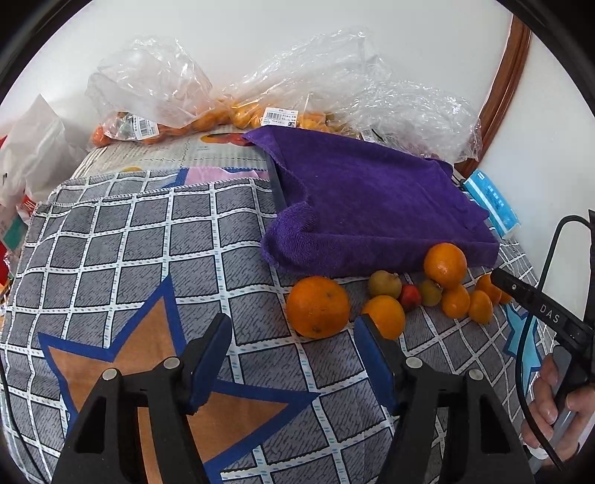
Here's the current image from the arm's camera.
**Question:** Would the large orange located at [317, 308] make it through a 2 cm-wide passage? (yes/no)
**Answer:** No

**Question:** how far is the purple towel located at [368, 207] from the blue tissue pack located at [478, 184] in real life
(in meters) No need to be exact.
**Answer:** Approx. 0.35 m

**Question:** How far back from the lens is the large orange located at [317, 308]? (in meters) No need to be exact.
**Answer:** Approx. 0.13 m

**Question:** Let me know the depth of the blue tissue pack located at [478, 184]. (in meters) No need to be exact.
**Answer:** Approx. 0.36 m

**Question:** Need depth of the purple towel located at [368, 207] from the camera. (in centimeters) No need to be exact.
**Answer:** Approx. 25 cm

